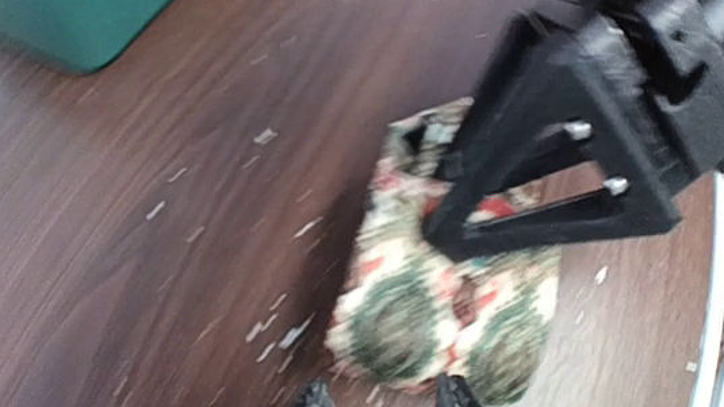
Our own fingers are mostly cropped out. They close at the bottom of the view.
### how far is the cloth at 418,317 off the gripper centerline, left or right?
Just about 0.4 inches right.

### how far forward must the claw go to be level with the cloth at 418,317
The cloth at 418,317 is 1.6 inches ahead.

